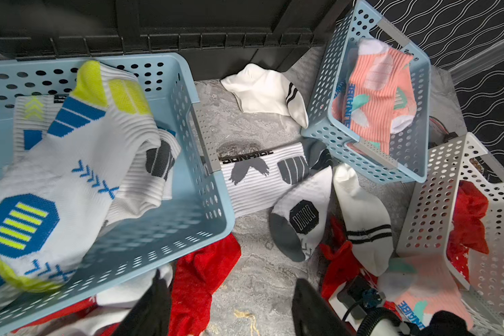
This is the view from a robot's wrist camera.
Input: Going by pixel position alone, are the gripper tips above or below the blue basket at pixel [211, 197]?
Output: below
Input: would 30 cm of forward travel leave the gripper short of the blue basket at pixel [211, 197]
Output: nope
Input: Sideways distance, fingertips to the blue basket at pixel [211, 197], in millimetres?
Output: left by 25 mm
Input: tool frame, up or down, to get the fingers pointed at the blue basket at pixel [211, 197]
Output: down
